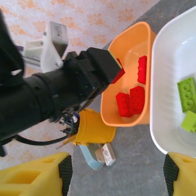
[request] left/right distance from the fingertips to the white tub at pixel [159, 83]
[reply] Right by 8.3 cm.
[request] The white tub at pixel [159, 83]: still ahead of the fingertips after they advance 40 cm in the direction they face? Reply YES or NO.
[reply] NO.
